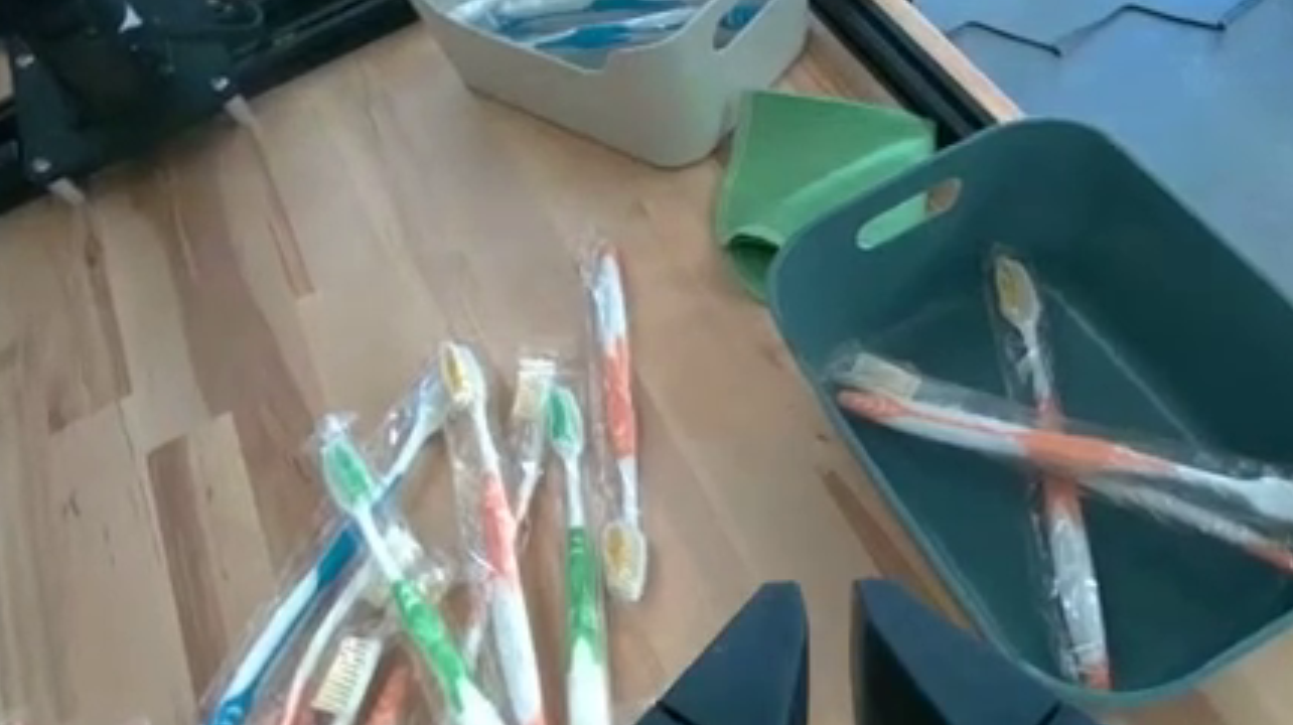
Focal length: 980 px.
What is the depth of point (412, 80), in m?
0.562
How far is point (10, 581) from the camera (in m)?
0.433
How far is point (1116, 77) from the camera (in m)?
1.608
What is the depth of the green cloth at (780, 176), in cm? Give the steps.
Physical size ≈ 9.6 cm
Edge pixels: (716, 232), (862, 106)
Size in pixels = √((862 - 716)² + (232 - 106)²) = 193 px
Distance from the camera = focal length · physical size / size in pixels = 980 · 9.6 / 193 = 48.7 cm
